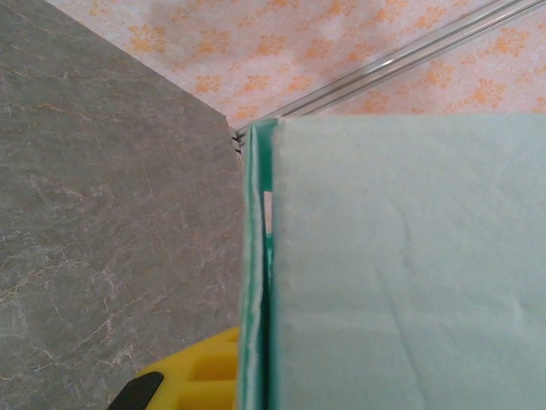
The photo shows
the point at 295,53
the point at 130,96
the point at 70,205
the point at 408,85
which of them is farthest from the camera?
the point at 408,85

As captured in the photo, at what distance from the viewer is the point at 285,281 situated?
6.2cm

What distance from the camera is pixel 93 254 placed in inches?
11.75

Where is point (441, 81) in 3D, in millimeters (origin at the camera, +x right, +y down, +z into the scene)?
(324, -233, 625)

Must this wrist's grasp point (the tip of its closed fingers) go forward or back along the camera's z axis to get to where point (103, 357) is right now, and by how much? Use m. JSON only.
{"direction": "forward", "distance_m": 0.180}

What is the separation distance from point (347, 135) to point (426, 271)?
0.03 meters

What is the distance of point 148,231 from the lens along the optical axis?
1.220 ft

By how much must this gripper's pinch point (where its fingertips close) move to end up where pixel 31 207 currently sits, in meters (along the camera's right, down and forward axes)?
(-0.189, -0.034, 0.170)

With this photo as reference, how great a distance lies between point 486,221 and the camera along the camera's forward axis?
0.216 feet

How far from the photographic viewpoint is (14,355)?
0.717ft

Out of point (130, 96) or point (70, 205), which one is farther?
point (130, 96)

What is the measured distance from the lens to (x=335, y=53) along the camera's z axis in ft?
1.96

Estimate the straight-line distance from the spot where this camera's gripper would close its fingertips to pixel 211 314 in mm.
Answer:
350

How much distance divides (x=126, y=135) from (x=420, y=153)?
0.39m

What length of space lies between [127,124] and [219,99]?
10.30 inches

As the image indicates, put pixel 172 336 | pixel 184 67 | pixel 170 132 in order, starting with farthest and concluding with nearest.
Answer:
pixel 184 67 → pixel 170 132 → pixel 172 336

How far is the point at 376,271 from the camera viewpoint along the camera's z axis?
0.06m

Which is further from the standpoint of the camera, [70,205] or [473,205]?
[70,205]

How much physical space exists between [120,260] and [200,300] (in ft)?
0.41

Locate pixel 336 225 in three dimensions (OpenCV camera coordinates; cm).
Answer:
(1.3, 0.4, 6.6)

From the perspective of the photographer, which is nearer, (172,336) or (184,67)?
(172,336)

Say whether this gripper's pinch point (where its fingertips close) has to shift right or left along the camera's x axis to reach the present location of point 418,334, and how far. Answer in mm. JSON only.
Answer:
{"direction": "right", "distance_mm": 24}

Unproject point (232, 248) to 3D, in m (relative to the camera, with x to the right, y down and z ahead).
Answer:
(-0.057, 0.067, 0.525)

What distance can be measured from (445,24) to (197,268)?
60.7 centimetres

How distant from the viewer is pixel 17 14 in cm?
31.5

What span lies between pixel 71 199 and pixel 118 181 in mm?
65

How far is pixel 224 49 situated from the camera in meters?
0.51
